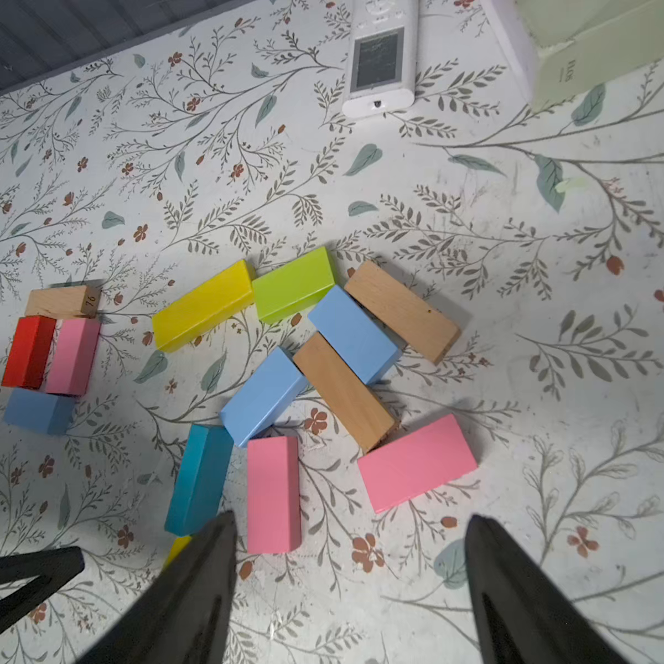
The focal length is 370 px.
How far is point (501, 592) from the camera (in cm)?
7.5
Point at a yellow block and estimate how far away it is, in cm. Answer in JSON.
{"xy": [222, 296], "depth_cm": 27.8}
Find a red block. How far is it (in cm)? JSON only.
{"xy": [26, 365], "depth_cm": 32.7}
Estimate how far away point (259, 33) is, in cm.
36.7
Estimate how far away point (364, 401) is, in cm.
22.3
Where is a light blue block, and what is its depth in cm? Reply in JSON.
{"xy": [277, 381], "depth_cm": 24.6}
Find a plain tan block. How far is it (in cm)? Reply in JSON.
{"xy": [354, 404], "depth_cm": 22.5}
